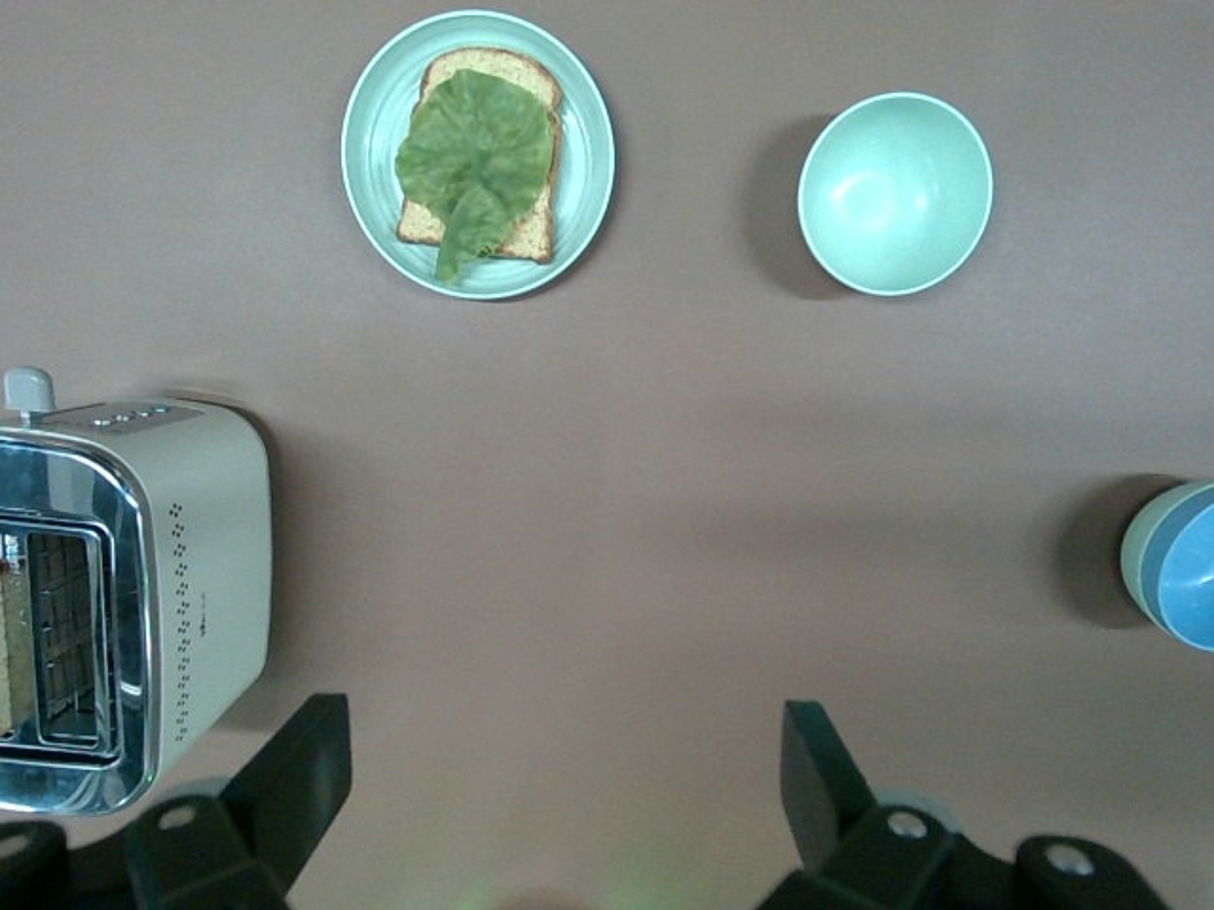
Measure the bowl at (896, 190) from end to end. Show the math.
Real span ≈ 13.6 cm
Opposite edges: (896, 93), (896, 294)
Apparent span = 294 - 93 = 201 px
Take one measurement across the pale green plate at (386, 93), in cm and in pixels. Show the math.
Real span ≈ 20.0 cm
Opposite edges: (342, 155), (615, 155)
Apparent span = 615 - 342 = 273 px
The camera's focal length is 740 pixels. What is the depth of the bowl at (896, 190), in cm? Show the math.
Depth = focal length × real span / apparent span = 740 × 13.6 / 201 = 50.1 cm
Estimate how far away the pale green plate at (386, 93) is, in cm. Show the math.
Depth = focal length × real span / apparent span = 740 × 20.0 / 273 = 54.2 cm
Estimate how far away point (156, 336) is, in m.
0.58
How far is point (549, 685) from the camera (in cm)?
64.3
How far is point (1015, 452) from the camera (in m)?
0.60
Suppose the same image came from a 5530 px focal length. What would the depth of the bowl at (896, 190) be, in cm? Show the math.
Depth = focal length × real span / apparent span = 5530 × 13.6 / 201 = 374.2 cm
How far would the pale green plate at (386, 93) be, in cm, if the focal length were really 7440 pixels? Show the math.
Depth = focal length × real span / apparent span = 7440 × 20.0 / 273 = 545.1 cm
